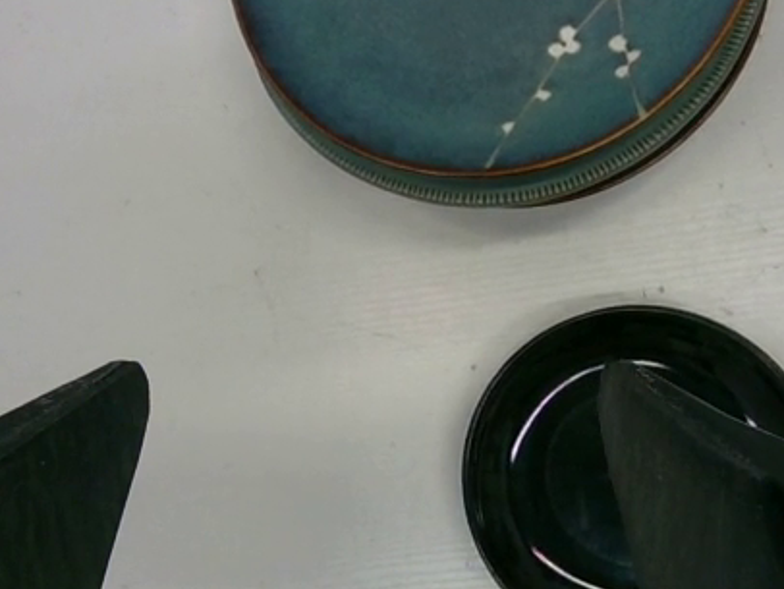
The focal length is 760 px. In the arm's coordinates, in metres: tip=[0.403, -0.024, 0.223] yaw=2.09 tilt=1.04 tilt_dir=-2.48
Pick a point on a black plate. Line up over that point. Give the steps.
Black plate: pixel (568, 477)
Spot straight below the gripper: (493, 388)
Offset right in the image ≈ 0.032 m
Offset up in the image ≈ -0.041 m
Image right, in the arm's axes = (cos(yaw), sin(yaw)) = (cos(2.09), sin(2.09)) = (-0.496, 0.868)
Image up, in the arm's axes = (-sin(yaw), cos(yaw)) = (-0.868, -0.496)
Move = offset right · image right + offset up · image up = 0.032 · (-0.496, 0.868) + (-0.041) · (-0.868, -0.496) = (0.020, 0.048) m
Goal = tip + move = (0.403, -0.024) + (0.020, 0.048) = (0.423, 0.024) m
Length of the move = √(0.020² + 0.048²) = 0.052 m
Lined up before the move (within 0.02 m)? 0.052 ≥ 0.02, so no
